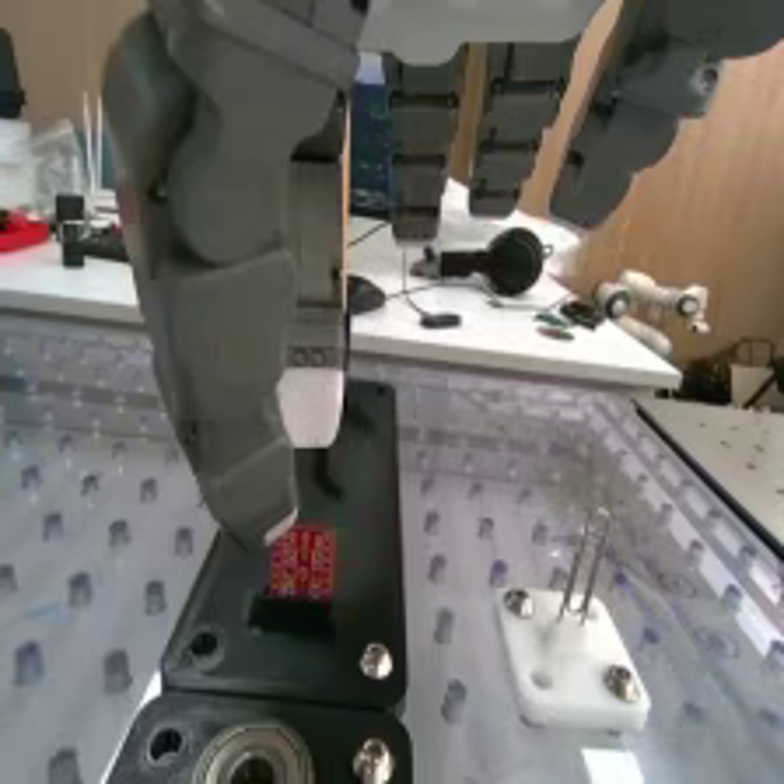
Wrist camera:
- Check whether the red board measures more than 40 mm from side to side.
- no
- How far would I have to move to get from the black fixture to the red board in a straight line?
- about 22 mm
